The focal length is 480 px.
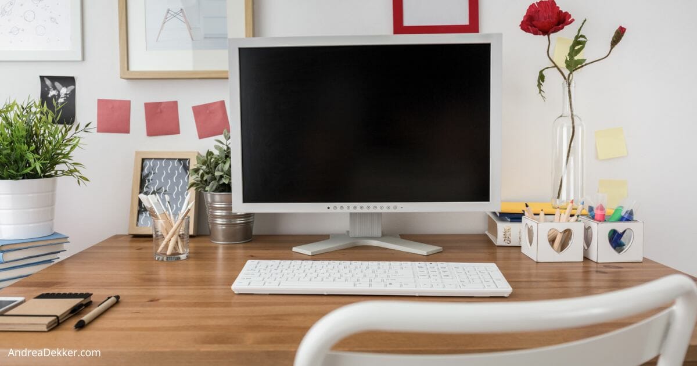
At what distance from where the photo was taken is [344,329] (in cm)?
40

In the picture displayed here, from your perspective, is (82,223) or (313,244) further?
(82,223)

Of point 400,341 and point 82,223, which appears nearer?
point 400,341

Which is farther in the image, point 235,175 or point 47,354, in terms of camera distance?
point 235,175

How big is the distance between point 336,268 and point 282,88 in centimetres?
47

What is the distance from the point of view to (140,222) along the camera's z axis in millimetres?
1347

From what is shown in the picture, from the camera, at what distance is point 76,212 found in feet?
4.61

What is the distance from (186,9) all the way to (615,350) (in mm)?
1297

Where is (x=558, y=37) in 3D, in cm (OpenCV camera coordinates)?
(58, -40, 133)

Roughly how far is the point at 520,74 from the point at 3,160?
1.32m

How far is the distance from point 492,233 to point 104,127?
1.12 meters

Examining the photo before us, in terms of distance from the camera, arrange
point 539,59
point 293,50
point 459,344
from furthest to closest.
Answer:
point 539,59 → point 293,50 → point 459,344

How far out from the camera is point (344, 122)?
1.15 meters

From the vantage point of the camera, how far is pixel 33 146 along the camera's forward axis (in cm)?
114

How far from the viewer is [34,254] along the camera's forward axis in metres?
1.13

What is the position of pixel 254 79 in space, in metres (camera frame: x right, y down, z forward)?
(-0.23, -0.25, 1.15)

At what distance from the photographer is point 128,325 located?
702mm

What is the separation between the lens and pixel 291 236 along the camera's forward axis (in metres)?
1.36

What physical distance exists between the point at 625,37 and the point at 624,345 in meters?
1.15

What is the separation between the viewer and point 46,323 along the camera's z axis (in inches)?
26.4

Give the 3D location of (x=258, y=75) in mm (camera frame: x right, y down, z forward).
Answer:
(-215, -258, 1151)

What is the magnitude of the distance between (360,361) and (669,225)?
4.30 feet

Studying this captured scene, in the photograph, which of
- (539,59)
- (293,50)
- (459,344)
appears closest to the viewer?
(459,344)
